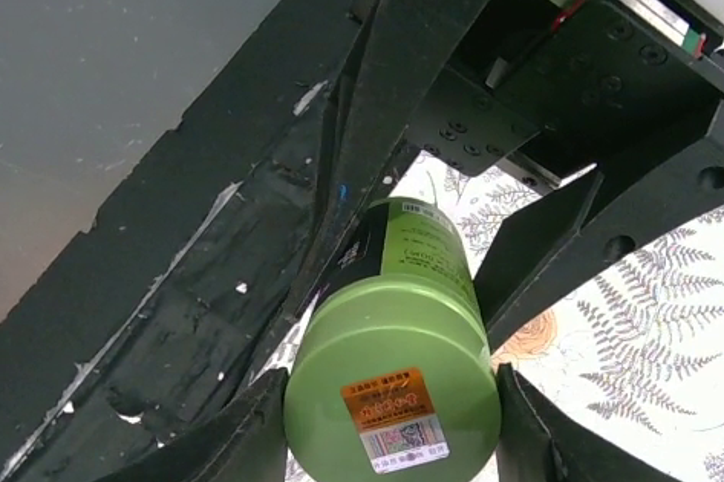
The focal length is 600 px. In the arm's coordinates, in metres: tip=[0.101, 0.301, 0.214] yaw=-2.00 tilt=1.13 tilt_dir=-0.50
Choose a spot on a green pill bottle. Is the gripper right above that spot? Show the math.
Green pill bottle: at (392, 400)
Spot straight below the gripper: (396, 383)
Gap right in the picture ≈ -0.004 m
Gap up in the picture ≈ -0.005 m
Picture right, in the arm's axes = (cos(yaw), sin(yaw)) = (cos(-2.00), sin(-2.00)) = (-0.416, -0.909)
Picture up, in the arm's axes = (-sin(yaw), cos(yaw)) = (0.909, -0.416)
Move = gap right · picture right + gap up · picture up = -0.004 · (-0.416, -0.909) + (-0.005) · (0.909, -0.416) = (-0.003, 0.006) m
Goal = tip + move = (0.101, 0.301) + (-0.003, 0.006) = (0.098, 0.307) m
Length of the move = √((-0.003)² + 0.006²) = 0.007 m
Lined up (within 0.02 m)? 0.007 < 0.02, so yes
